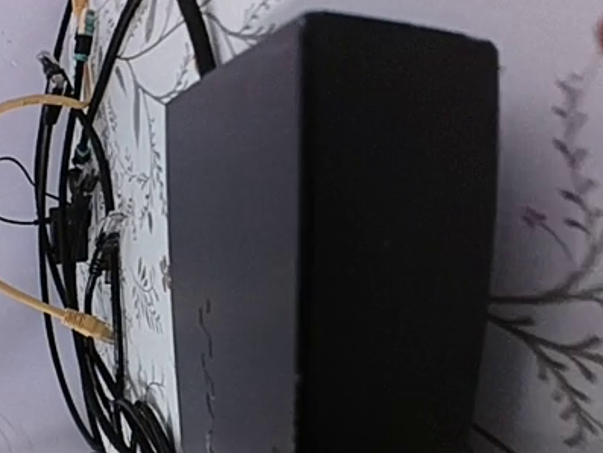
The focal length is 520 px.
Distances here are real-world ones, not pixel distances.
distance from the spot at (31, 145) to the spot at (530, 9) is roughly 63 cm
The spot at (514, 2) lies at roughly 7 cm from the camera.
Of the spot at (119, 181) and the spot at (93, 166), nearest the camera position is the spot at (119, 181).
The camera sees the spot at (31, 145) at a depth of 58 cm.
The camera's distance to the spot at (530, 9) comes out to 7 cm.
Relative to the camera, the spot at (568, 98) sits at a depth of 7 cm.
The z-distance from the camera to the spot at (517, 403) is 8 cm.
